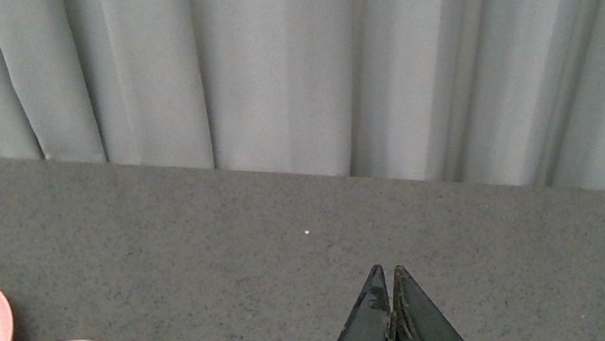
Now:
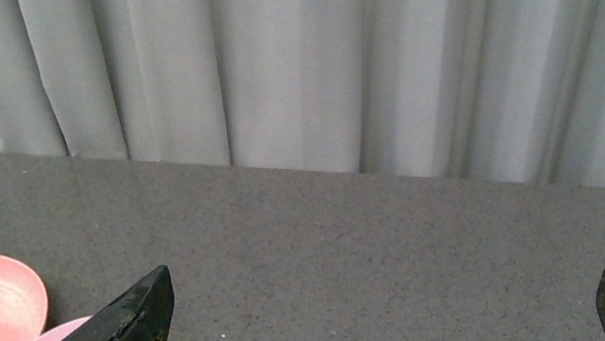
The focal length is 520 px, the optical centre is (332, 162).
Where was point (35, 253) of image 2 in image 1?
[4, 267]
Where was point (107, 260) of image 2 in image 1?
[81, 275]
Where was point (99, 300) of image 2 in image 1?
[71, 319]
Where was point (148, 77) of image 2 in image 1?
[126, 76]
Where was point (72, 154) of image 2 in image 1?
[46, 157]
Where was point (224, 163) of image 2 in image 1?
[207, 166]
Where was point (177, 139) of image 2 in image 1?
[158, 142]
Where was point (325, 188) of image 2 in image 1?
[314, 192]
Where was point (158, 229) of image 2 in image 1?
[136, 239]
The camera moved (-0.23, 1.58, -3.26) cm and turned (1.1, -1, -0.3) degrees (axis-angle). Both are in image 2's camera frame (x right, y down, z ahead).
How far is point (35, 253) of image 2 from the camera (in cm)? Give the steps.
Match in image 1: (4, 267)
Lens distortion: small
Corrected for the turn = (4, 267) rotated by (-1.1, 1, 0.3) degrees = (15, 275)
Shift in y = 275 - 253 = 22 px
Pixels from centre = 275 - 162 = 113 px
Depth = (focal length * move down - pixels from centre * move ahead) / shift = (520 * 1.58 - 113 * (-3.26)) / 22 = (821.6 - (-368.38)) / 22 = 1189.98 / 22 = 54.1 cm
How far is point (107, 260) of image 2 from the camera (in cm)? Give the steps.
Match in image 1: (81, 275)
Lens distortion: small
Corrected for the turn = (81, 275) rotated by (-1.1, 1, 0.3) degrees = (90, 283)
Shift in y = 283 - 260 = 23 px
Pixels from centre = 283 - 162 = 121 px
Depth = (focal length * move down - pixels from centre * move ahead) / shift = (520 * 1.58 - 121 * (-3.26)) / 23 = (821.6 - (-394.46)) / 23 = 1216.06 / 23 = 52.9 cm
